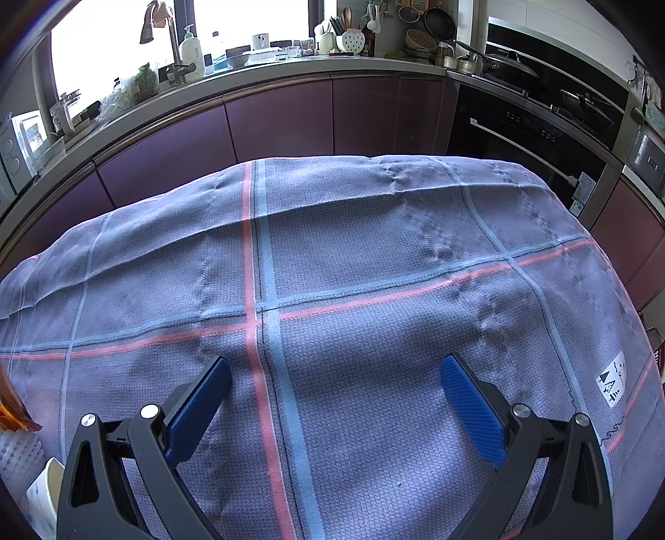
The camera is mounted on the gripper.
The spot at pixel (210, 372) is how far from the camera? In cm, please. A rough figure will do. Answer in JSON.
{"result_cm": 9}

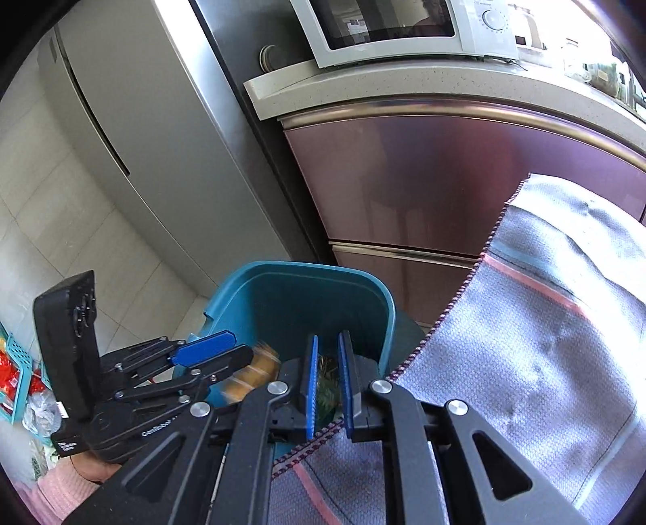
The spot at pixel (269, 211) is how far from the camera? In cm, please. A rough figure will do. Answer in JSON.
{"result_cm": 49}

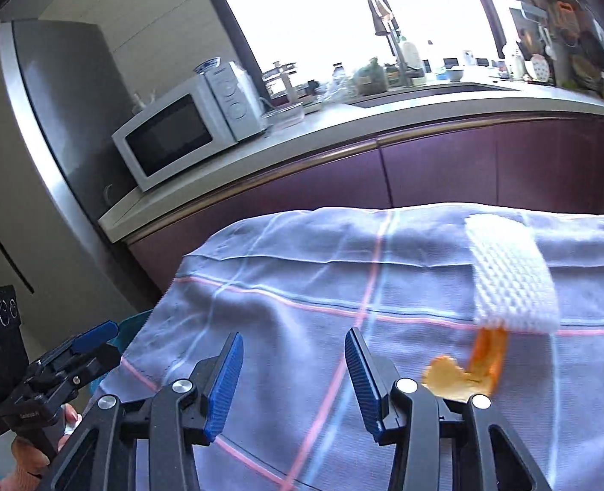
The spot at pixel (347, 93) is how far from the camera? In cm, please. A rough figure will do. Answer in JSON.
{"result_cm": 90}

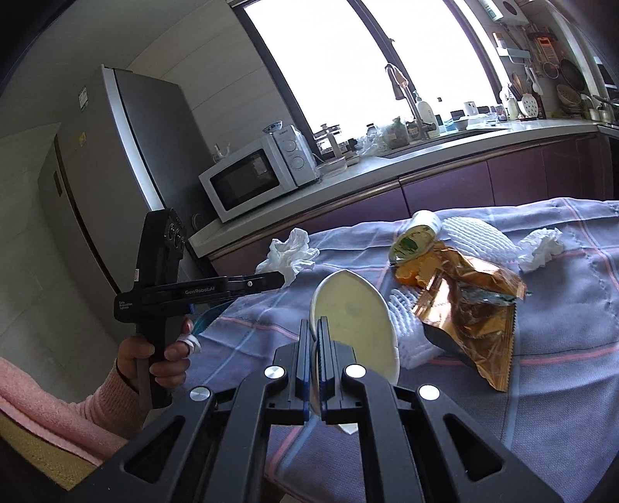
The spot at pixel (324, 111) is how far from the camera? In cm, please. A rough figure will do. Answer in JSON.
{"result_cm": 116}

